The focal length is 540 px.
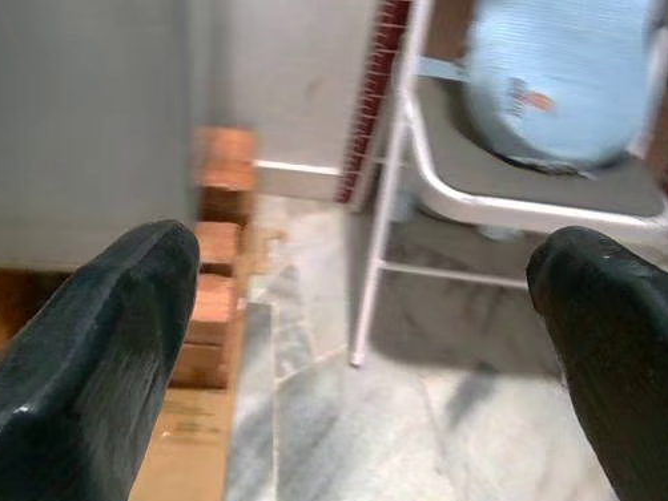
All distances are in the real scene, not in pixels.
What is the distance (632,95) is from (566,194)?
165mm

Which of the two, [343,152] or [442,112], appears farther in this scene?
[343,152]

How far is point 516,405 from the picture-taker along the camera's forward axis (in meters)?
0.974

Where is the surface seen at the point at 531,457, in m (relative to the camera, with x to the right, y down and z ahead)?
(0.324, 0.339, 0.918)

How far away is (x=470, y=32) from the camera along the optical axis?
780 mm

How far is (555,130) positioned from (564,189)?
82 mm

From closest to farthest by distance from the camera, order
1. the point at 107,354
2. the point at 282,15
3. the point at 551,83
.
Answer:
the point at 107,354 → the point at 551,83 → the point at 282,15

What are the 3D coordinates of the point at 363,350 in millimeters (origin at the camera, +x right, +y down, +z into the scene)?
(53, 174, 970)

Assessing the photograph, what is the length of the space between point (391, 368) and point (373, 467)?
0.179 metres

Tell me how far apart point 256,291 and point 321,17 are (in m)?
0.532

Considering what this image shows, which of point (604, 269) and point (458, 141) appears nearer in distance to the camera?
point (604, 269)

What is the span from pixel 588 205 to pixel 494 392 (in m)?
0.404

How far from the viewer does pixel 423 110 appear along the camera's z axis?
0.837m

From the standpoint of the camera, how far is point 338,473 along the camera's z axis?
855mm

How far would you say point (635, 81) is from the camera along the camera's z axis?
73.5cm

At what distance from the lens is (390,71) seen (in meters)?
1.003

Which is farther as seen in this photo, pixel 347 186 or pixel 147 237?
pixel 347 186

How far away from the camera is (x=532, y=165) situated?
2.535 ft

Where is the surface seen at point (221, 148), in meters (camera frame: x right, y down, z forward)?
(-0.220, -0.202, 1.046)

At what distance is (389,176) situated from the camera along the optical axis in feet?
2.790

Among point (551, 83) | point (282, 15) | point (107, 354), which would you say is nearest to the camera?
point (107, 354)

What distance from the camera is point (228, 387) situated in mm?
909
